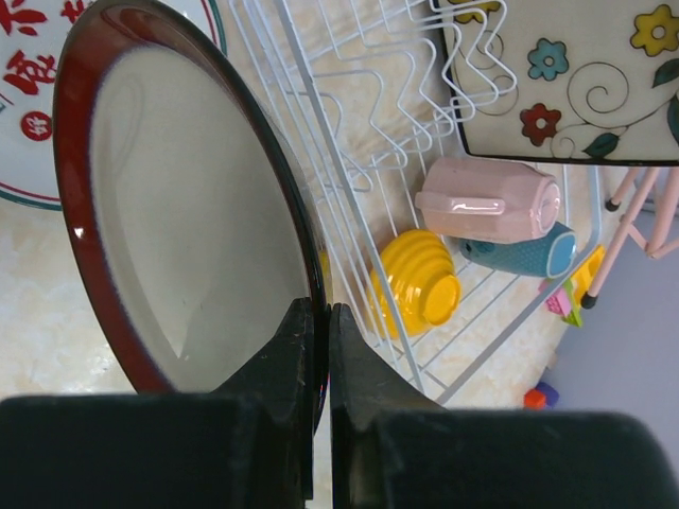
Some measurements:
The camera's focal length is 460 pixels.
[INFO] depth to the spot at 35,317 (inches): 12.4
[INFO] the spot at 545,345 observed depth (inches): 31.6
[INFO] the spot at 401,85 to the spot at 35,317 dist (inches): 15.0
[INFO] lens-to-spot at 47,239 distance (inches): 12.1
[INFO] the spot at 276,393 distance to camera (inches): 3.0
[INFO] further back: the spot at 590,81 or the spot at 401,85: spot at 401,85
[INFO] distance camera to the spot at 601,156 (inches): 16.1
